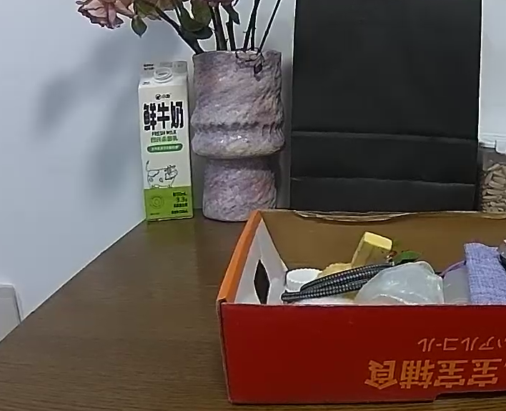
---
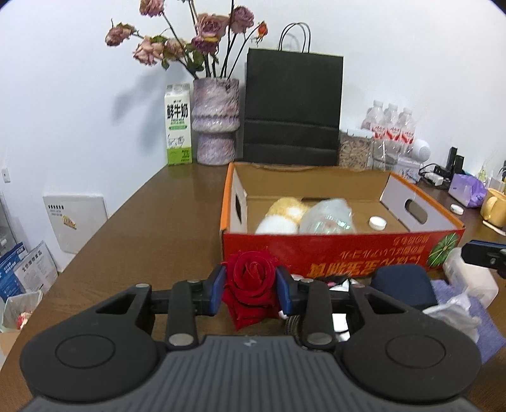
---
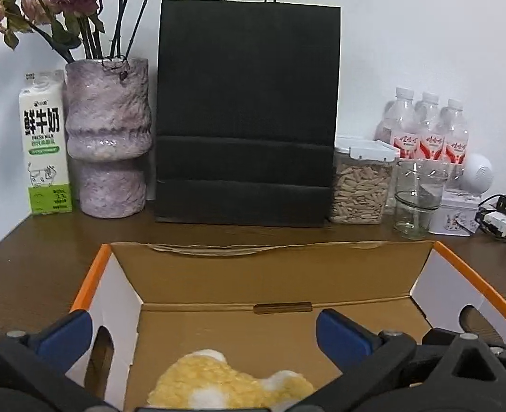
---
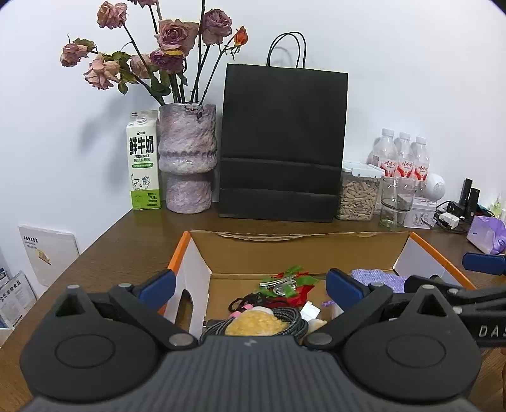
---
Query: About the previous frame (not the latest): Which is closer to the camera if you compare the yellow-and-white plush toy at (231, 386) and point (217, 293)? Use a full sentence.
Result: Between the yellow-and-white plush toy at (231, 386) and point (217, 293), the one closer to the camera is the yellow-and-white plush toy at (231, 386).
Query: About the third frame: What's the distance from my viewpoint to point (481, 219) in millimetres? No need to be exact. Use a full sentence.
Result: Point (481, 219) lies at roughly 592 millimeters from the camera.
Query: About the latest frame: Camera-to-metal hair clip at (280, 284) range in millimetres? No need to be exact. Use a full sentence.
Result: The metal hair clip at (280, 284) has a depth from the camera of 250 millimeters.
